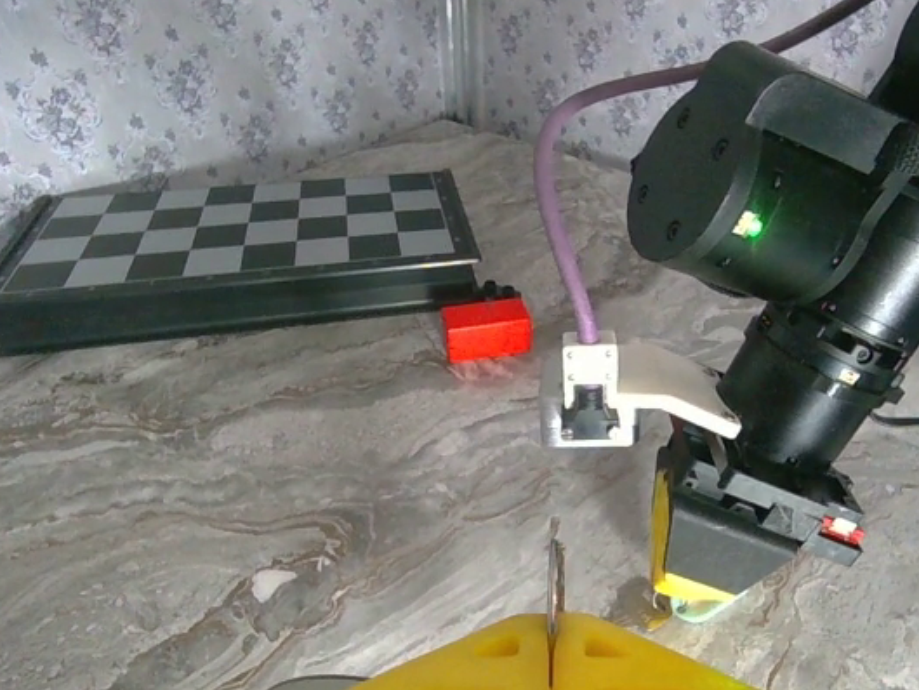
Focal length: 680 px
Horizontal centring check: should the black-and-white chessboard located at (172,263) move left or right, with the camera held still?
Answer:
right
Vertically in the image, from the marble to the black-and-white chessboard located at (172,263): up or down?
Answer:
up
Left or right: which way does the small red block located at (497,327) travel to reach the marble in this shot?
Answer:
left
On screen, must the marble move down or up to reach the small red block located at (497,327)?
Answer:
up
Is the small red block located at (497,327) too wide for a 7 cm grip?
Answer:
no
